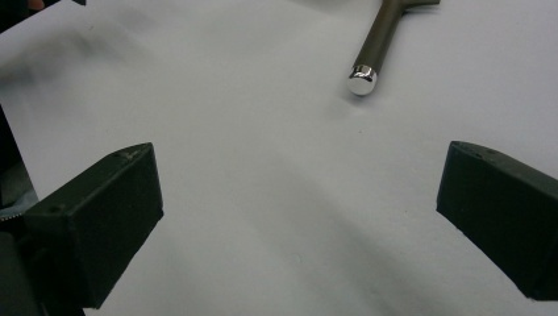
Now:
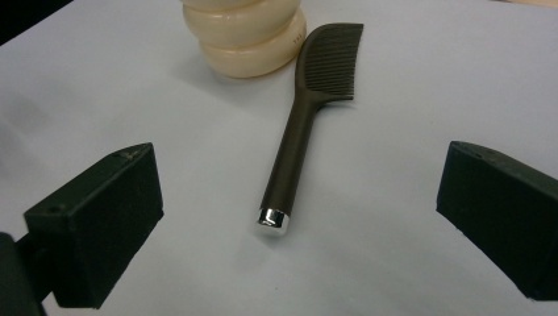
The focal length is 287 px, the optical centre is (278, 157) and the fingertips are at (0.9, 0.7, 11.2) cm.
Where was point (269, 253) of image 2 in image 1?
[354, 110]
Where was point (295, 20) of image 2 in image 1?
out of view
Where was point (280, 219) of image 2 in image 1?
[371, 74]
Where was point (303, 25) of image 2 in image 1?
out of view
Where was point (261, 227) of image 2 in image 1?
[352, 80]
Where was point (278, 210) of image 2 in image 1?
[370, 67]
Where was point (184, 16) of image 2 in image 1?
out of view
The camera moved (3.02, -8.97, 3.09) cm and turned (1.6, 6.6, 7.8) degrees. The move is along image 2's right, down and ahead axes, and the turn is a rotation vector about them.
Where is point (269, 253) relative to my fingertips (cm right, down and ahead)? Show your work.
Same point in image 1: (354, 110)
Lens distortion: small
Without the rotation = (354, 110) rotated by (-1.6, -6.6, -7.8) degrees = (313, 112)
Parallax in y = 112 − 253 = -141 px
Pixels from centre = 112 − 157 = -45 px
Depth = (focal length × move down − pixels from centre × move ahead) ÷ parallax = (287 × (-8.97) − (-45) × 3.09) ÷ (-141) = (-2574.39 − (-139.05)) ÷ (-141) = -2435.34 ÷ (-141) = 17.3 cm
Right of the camera = (x − centre x) × depth ÷ focal length = (269 − 278) × 17.3 ÷ 287 = -0.5 cm
Down from the camera = (y − centre y) × depth ÷ focal length = (253 − 157) × 17.3 ÷ 287 = 5.8 cm
Offset = (right, down, depth) − fingertips = (-0.5, 5.8, 17.3) − (0.9, 0.7, 11.2) = (-1.4, 5.1, 6.1) cm
Would closing now pinch that exact spot? no
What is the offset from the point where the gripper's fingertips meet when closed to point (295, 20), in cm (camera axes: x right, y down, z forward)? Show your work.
Same point in image 1: out of view, so can't triangulate
Estimated depth ≈ 25.1 cm
Right of the camera = (x − centre x) × depth ÷ focal length = (295 − 278) × 25.1 ÷ 287 = 1.5 cm
Down from the camera = (y − centre y) × depth ÷ focal length = (20 − 157) × 25.1 ÷ 287 = -12.0 cm
Offset = (right, down, depth) − fingertips = (1.5, -12.0, 25.1) − (0.9, 0.7, 11.2) = (0.6, -12.7, 13.9) cm
Would closing now pinch that exact spot? no
